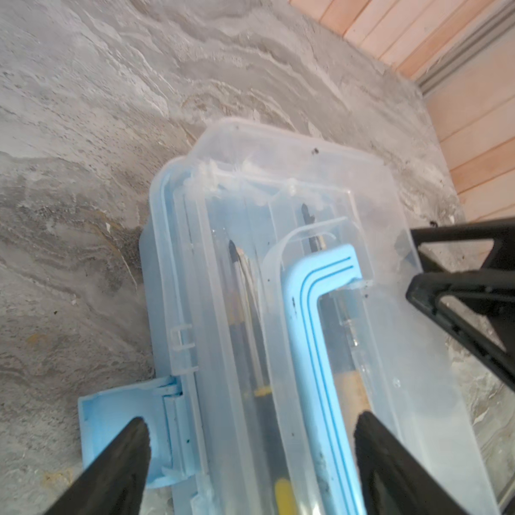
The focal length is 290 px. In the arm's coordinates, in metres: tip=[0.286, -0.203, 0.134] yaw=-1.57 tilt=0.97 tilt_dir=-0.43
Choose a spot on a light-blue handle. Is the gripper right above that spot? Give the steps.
Light-blue handle: pixel (324, 271)
Where the gripper would land: (194, 421)
Offset right in the picture ~ 0.039 m
Offset up in the picture ~ 0.059 m
Picture right, in the arm's axes = (cos(yaw), sin(yaw)) = (cos(-1.57), sin(-1.57)) = (0.001, -1.000)
Picture up, in the arm's axes = (-sin(yaw), cos(yaw)) = (1.000, 0.001)
Move = offset right * picture right + offset up * picture up = 0.039 * (0.001, -1.000) + 0.059 * (1.000, 0.001) = (0.059, -0.039) m
New position = tip + move = (0.286, -0.203) + (0.059, -0.039) = (0.345, -0.242) m
Length of the move = sqrt(0.059**2 + (-0.039)**2) = 0.071 m
Lined up (within 0.02 m)? 0.071 >= 0.02, so no
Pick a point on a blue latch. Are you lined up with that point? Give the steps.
Blue latch: pixel (152, 399)
Where the gripper would land: (194, 421)
Offset right in the picture ~ -0.012 m
Offset up in the picture ~ 0.008 m
Picture right, in the arm's axes = (cos(yaw), sin(yaw)) = (cos(-1.57), sin(-1.57)) = (0.001, -1.000)
Picture up, in the arm's axes = (-sin(yaw), cos(yaw)) = (1.000, 0.001)
Move = offset right * picture right + offset up * picture up = -0.012 * (0.001, -1.000) + 0.008 * (1.000, 0.001) = (0.008, 0.012) m
New position = tip + move = (0.286, -0.203) + (0.008, 0.012) = (0.294, -0.191) m
Length of the move = sqrt(0.008**2 + 0.012**2) = 0.014 m
Lined up (within 0.02 m)? 0.014 < 0.02, so yes
